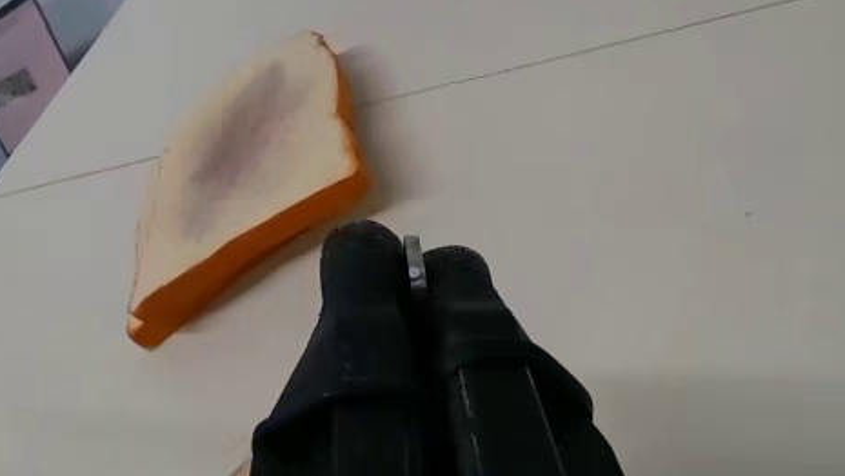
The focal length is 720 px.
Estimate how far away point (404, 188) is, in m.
0.257
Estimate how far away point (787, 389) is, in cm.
14.0
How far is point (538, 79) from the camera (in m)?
0.245
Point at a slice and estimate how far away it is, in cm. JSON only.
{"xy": [262, 166], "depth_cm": 27.9}
